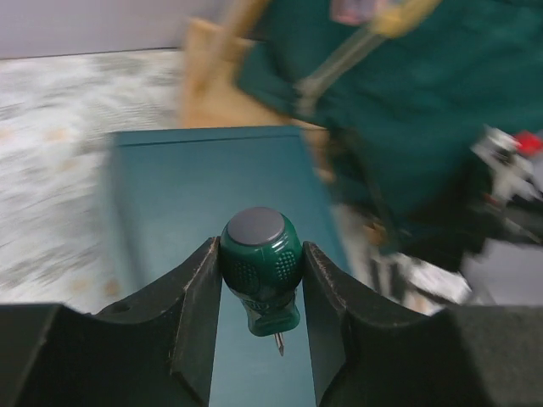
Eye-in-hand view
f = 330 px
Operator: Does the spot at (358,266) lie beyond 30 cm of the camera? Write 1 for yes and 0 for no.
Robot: 1
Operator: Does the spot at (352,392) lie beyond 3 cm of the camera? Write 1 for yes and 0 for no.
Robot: 1
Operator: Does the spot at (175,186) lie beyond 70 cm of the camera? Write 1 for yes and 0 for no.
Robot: 0
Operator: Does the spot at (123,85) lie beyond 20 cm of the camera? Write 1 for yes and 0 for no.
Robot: 1
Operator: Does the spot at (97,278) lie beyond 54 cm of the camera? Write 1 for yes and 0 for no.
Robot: 0
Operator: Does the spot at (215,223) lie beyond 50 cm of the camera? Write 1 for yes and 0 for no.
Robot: 0
